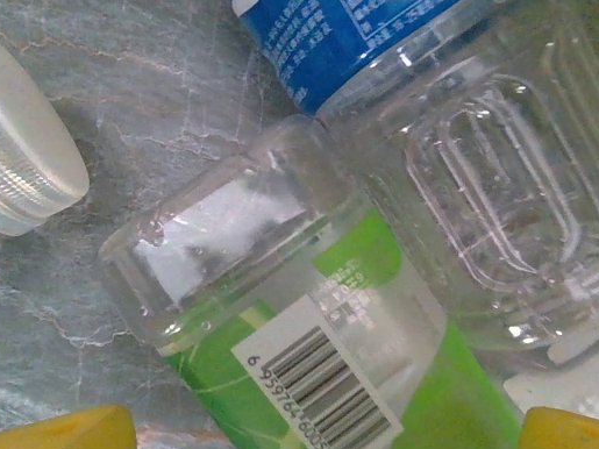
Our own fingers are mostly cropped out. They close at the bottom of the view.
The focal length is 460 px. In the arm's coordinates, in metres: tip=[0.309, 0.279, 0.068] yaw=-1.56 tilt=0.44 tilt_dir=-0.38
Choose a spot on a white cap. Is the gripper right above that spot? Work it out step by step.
White cap: pixel (8, 133)
Where the gripper would land: (328, 427)
Offset right in the picture ≈ -0.058 m
Offset up in the picture ≈ 0.059 m
Picture right, in the arm's axes = (cos(yaw), sin(yaw)) = (cos(-1.56), sin(-1.56)) = (0.011, -1.000)
Picture up, in the arm's axes = (-sin(yaw), cos(yaw)) = (1.000, 0.011)
Move = offset right × picture right + offset up × picture up = -0.058 × (0.011, -1.000) + 0.059 × (1.000, 0.011) = (0.058, 0.059) m
New position = tip + move = (0.309, 0.279) + (0.058, 0.059) = (0.367, 0.338) m
Distance to move = √(0.058² + 0.059²) = 0.083 m
Lined up (within 0.02 m)? 0.083 ≥ 0.02, so no
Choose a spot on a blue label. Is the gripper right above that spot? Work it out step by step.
Blue label: pixel (351, 26)
Where the gripper would land: (328, 427)
Offset right in the picture ≈ 0.004 m
Offset up in the picture ≈ 0.078 m
Picture right, in the arm's axes = (cos(yaw), sin(yaw)) = (cos(-1.56), sin(-1.56)) = (0.011, -1.000)
Picture up, in the arm's axes = (-sin(yaw), cos(yaw)) = (1.000, 0.011)
Move = offset right × picture right + offset up × picture up = 0.004 × (0.011, -1.000) + 0.078 × (1.000, 0.011) = (0.078, -0.003) m
New position = tip + move = (0.309, 0.279) + (0.078, -0.003) = (0.387, 0.276) m
Distance to move = √(0.078² + (-0.003)²) = 0.078 m
Lined up (within 0.02 m)? 0.078 ≥ 0.02, so no
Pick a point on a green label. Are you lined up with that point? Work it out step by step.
Green label: pixel (334, 377)
Where the gripper would land: (328, 427)
Offset right in the picture ≈ 0.000 m
Offset up in the picture ≈ 0.013 m
Picture right, in the arm's axes = (cos(yaw), sin(yaw)) = (cos(-1.56), sin(-1.56)) = (0.011, -1.000)
Picture up, in the arm's axes = (-sin(yaw), cos(yaw)) = (1.000, 0.011)
Move = offset right × picture right + offset up × picture up = 0.000 × (0.011, -1.000) + 0.013 × (1.000, 0.011) = (0.013, 0.000) m
New position = tip + move = (0.309, 0.279) + (0.013, 0.000) = (0.322, 0.279) m
Distance to move = √(0.013² + 0.000²) = 0.013 m
Lined up (within 0.02 m)? 0.013 < 0.02, so yes
